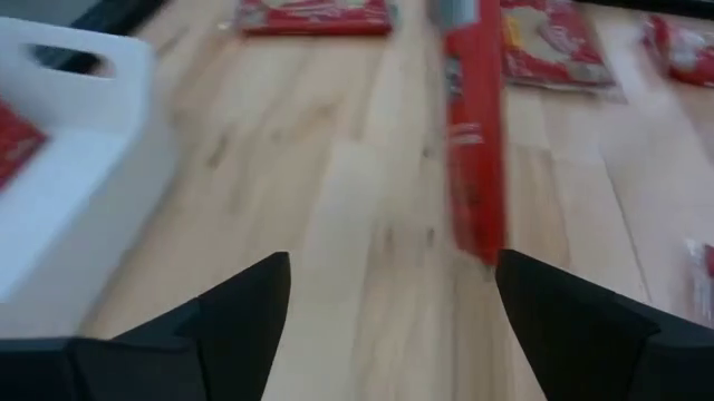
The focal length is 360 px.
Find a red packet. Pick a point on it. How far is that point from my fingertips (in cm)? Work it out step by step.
Where the fingertips would meet: pixel (393, 267), depth ≈ 11.0 cm
Red packet: pixel (276, 23), depth ≈ 37.3 cm
Ahead = object depth − fingertip depth = 37.3 − 11.0 = 26.3 cm
Right of the fingertips ≈ -9.7 cm
Down from the fingertips ≈ -20.6 cm
Distance = √(ahead² + right² + down²) = √(26.3² + (-9.7)² + (-20.6)²) = 34.8 cm
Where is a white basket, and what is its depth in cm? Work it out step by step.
Position in the image: (58, 201)
Edges: (15, 177), (170, 177)
Apparent size = 170 − 15 = 155 px
Physical size ≈ 10.8 cm
Depth = focal length × physical size ÷ apparent size = 360 × 10.8 ÷ 155 = 25.1 cm
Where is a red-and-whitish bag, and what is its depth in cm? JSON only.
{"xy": [551, 55], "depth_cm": 36.5}
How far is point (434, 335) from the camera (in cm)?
20.4
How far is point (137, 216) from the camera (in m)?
0.217
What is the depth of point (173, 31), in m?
0.370
